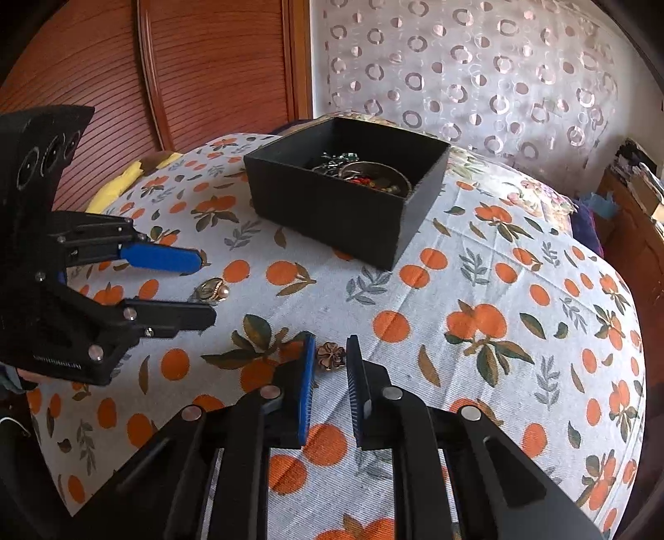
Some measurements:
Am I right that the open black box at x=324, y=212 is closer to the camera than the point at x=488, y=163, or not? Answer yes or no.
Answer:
yes
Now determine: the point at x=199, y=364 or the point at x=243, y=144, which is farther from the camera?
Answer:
the point at x=243, y=144
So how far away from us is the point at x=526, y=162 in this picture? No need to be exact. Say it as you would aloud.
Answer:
one thousand three hundred twenty-two millimetres
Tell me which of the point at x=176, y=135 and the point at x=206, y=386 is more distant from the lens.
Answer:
the point at x=176, y=135
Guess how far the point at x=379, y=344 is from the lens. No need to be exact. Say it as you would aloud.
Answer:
one hundred thirty-four millimetres
